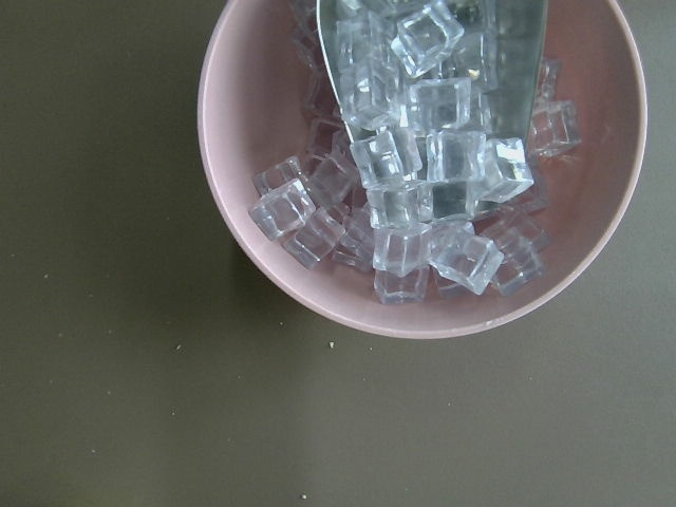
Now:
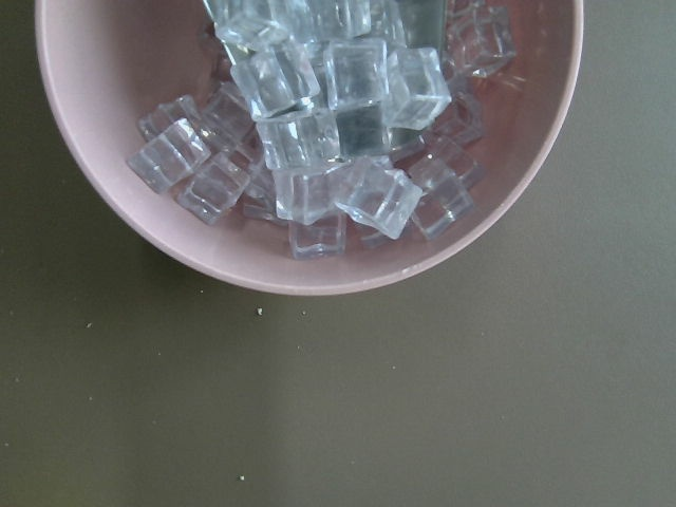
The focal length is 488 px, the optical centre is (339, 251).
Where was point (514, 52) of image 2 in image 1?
[580, 139]
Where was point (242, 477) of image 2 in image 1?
[304, 496]
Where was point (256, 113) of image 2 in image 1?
[366, 181]
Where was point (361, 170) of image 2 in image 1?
[451, 234]
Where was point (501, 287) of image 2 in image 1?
[549, 337]
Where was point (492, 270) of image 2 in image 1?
[542, 322]
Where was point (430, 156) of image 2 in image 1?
[502, 223]
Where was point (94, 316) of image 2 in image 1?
[184, 339]
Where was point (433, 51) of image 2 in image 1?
[518, 140]
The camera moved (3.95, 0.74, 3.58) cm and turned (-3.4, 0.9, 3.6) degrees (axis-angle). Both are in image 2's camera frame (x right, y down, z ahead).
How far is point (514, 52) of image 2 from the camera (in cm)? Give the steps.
Match in image 1: (580, 139)
Lens distortion: small
Without the rotation = (580, 139) rotated by (3.4, -0.9, -3.6) degrees = (566, 94)
Parallax in x = 566 - 514 = 52 px
Pixels from centre = 566 - 339 = 227 px
Depth = (focal length * move right - pixels from centre * move ahead) / parallax = (488 * 3.95 - 227 * 3.58) / 52 = (1927.6 - 812.66) / 52 = 1114.94 / 52 = 21.4 cm
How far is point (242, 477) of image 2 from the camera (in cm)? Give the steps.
Match in image 1: (304, 496)
Lens distortion: small
Without the rotation = (304, 496) rotated by (3.4, -0.9, -3.6) degrees = (312, 463)
Parallax in x = 312 - 242 = 70 px
Pixels from centre = 312 - 339 = -27 px
Depth = (focal length * move right - pixels from centre * move ahead) / parallax = (488 * 3.95 - (-27) * 3.58) / 70 = (1927.6 - (-96.66)) / 70 = 2024.26 / 70 = 28.9 cm
